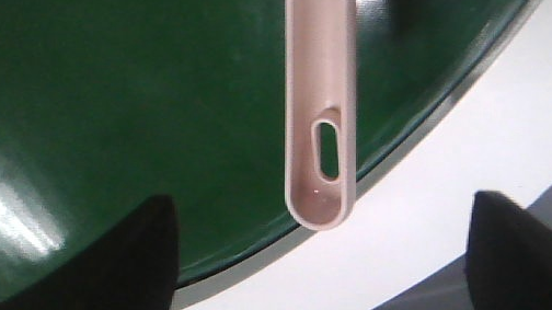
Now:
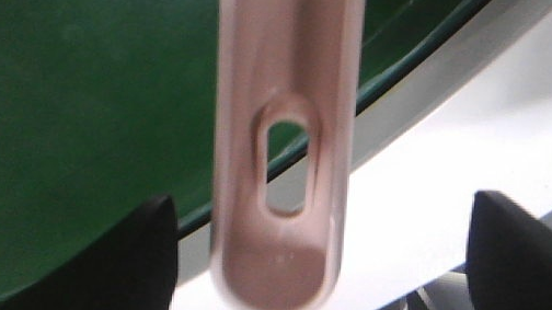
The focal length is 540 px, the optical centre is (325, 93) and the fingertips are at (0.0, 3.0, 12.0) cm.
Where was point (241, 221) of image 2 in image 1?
[305, 179]
